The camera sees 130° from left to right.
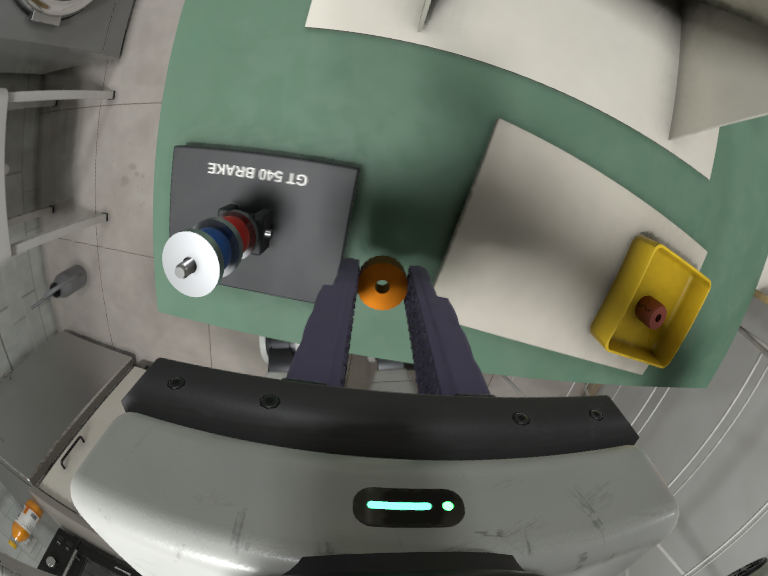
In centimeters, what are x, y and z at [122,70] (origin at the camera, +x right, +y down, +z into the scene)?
(-99.8, -83.0, 82.7)

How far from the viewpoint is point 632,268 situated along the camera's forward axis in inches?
9.69

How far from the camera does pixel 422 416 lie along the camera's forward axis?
7.1cm

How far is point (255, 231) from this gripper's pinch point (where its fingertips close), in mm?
89

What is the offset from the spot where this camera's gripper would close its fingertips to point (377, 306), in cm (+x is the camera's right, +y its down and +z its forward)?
(-0.3, 1.6, -0.5)

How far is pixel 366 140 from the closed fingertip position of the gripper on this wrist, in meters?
0.108

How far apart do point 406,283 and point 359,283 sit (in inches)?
1.08

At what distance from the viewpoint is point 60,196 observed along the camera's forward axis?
0.997 meters

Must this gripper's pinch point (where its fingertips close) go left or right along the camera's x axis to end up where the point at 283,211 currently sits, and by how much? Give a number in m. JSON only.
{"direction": "left", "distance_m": 0.072}

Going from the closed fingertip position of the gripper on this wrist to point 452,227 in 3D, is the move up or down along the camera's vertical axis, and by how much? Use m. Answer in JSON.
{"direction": "up", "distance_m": 0.043}

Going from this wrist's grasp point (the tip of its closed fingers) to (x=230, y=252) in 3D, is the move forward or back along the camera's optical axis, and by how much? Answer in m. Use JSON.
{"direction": "back", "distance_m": 0.031}

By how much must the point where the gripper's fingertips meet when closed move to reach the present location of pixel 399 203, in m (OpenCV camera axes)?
(0.013, -0.060, 0.045)

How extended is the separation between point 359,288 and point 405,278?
0.028m

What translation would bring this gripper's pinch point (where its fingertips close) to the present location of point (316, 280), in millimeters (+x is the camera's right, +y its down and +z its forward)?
(-51, -1, 49)

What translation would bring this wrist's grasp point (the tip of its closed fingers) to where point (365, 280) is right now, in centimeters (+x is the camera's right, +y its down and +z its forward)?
(-1.0, 0.0, -1.1)

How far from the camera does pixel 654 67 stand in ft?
0.636

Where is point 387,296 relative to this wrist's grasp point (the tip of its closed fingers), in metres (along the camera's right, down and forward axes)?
(0.003, 0.010, -0.007)

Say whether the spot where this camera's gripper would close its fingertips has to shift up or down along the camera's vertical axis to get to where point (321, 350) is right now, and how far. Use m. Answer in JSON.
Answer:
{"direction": "down", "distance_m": 0.025}

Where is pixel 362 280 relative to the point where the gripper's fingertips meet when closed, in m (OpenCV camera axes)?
(-0.011, 0.000, -0.011)

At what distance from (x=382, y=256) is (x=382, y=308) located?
0.031 meters
